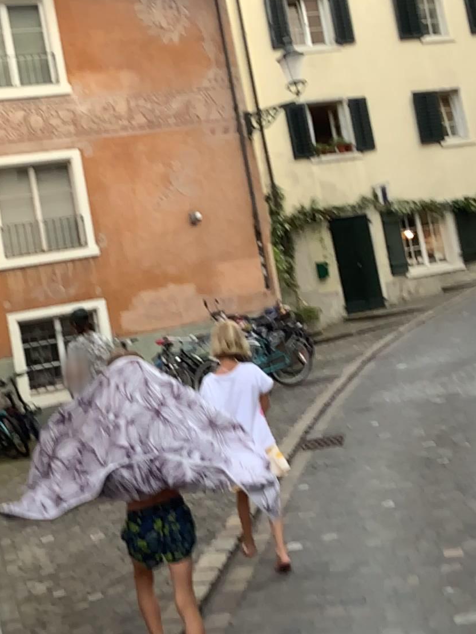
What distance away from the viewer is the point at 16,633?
13.8ft

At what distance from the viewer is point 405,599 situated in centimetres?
401

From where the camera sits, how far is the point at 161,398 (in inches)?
133

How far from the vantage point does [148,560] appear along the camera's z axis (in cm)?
334

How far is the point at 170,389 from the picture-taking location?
135 inches

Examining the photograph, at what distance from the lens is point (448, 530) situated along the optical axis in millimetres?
4791

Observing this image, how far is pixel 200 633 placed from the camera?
3.90 m

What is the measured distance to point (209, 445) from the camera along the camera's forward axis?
129 inches

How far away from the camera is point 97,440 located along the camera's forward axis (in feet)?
10.7
